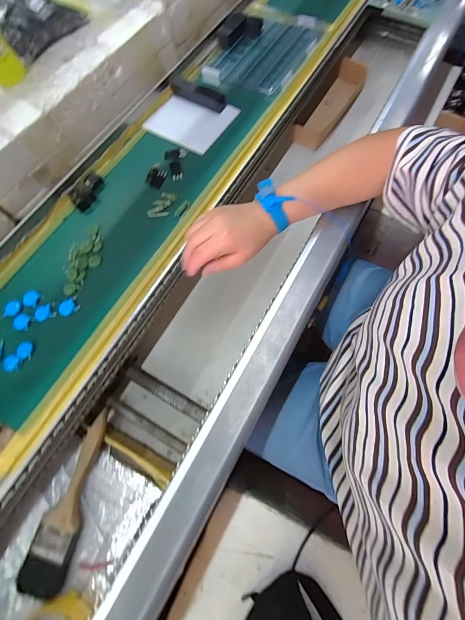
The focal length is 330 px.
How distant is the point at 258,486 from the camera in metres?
0.67

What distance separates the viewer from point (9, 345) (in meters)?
0.45

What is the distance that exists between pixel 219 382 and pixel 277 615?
0.31 metres

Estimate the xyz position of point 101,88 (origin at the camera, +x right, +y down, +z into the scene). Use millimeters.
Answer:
(-217, -379, 548)

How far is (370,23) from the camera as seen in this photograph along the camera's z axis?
650mm

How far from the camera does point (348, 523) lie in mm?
339

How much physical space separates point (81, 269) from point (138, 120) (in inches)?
10.66

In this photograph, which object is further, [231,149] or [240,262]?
[231,149]

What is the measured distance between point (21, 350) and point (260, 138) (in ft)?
1.44

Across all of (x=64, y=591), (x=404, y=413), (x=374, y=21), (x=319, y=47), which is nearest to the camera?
(x=404, y=413)

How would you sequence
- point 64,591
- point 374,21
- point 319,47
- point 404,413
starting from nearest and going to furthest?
1. point 404,413
2. point 64,591
3. point 319,47
4. point 374,21

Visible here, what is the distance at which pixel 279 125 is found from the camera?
520 mm

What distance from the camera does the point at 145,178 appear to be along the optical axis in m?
0.51

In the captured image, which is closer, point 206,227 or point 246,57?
point 206,227

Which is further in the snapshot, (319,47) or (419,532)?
(319,47)

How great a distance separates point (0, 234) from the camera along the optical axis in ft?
1.78

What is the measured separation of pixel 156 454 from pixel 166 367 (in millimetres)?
114

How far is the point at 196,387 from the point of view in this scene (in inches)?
20.24

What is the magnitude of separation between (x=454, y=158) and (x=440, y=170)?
0.02 m

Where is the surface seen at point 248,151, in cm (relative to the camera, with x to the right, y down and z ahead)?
(2.8, -24.9, 48.4)

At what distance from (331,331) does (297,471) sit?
0.781ft

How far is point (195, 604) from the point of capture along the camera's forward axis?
0.54 meters

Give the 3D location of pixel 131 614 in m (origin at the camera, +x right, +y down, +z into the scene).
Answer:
(-0.086, 0.272, 0.355)
